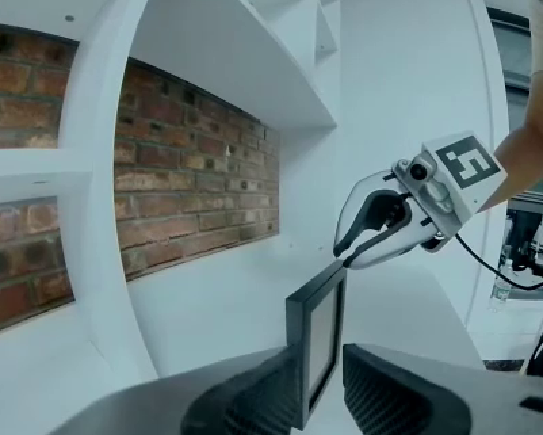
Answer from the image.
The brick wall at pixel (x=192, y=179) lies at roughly 59.7 centimeters from the camera.
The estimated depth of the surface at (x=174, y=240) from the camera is 54.4 centimeters.
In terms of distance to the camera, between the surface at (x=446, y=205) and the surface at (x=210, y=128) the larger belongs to the surface at (x=210, y=128).
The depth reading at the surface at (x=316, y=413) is 15.7 centimeters.
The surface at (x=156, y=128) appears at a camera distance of 48.5 centimeters.
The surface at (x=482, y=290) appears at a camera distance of 63.6 centimeters.
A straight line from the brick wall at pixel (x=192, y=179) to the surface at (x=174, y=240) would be 17.8 centimeters long.
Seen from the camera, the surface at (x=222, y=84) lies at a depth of 48.5 centimeters.
